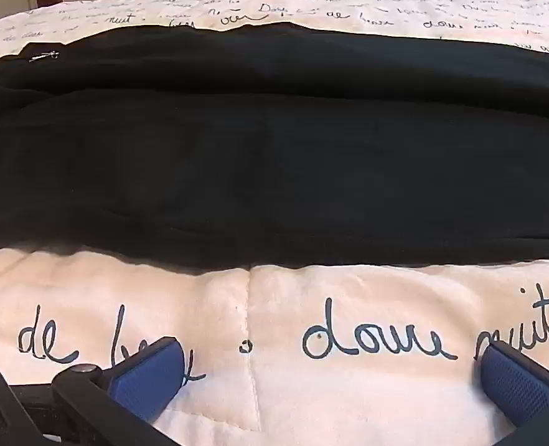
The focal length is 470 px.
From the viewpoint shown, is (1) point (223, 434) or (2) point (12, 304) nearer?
(1) point (223, 434)

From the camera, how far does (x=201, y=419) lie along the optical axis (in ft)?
0.42

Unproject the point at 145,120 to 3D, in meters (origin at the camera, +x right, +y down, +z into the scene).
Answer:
(-0.080, -0.062, 0.274)

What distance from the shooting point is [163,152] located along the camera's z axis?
243 millimetres

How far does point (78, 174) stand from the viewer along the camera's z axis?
0.765ft

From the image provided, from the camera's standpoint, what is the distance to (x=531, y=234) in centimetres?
17.8

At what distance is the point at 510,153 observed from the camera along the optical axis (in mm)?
227

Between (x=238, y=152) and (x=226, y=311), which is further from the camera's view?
(x=238, y=152)

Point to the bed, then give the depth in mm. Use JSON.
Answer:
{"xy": [344, 317], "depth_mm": 153}

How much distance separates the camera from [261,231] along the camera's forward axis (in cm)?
18.7

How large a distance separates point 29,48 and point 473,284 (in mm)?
473

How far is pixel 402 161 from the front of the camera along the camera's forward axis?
0.22 meters

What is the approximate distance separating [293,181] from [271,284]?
62mm

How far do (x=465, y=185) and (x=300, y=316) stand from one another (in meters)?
0.11

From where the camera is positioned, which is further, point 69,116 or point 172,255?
point 69,116

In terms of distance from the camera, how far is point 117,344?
150 mm

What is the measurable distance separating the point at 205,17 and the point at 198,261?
39.9 cm

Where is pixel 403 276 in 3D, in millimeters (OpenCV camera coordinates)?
(46, 19, 162)
